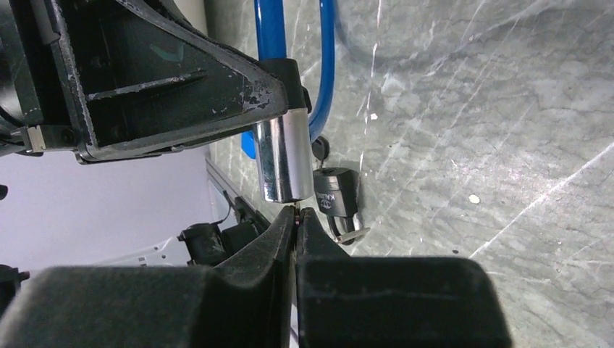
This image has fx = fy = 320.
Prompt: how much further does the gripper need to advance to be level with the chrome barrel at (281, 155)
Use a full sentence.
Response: Only counting the approach direction, the chrome barrel at (281, 155) is forward of the fingertip plane by 0.9 cm.

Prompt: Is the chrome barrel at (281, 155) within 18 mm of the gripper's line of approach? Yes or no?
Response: No.

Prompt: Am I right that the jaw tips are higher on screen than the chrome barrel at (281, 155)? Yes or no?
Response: No.

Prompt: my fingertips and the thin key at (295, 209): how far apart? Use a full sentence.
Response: The distance separating the thin key at (295, 209) from the fingertips is 1.4 cm.

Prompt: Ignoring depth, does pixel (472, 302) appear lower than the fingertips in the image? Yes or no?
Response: Yes.

